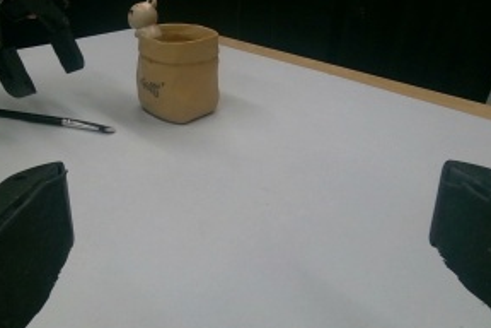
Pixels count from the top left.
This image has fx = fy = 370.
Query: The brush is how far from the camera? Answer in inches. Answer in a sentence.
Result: I'd estimate 13.7 inches.
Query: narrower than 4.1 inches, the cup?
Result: yes
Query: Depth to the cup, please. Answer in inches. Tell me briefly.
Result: Around 12.9 inches.
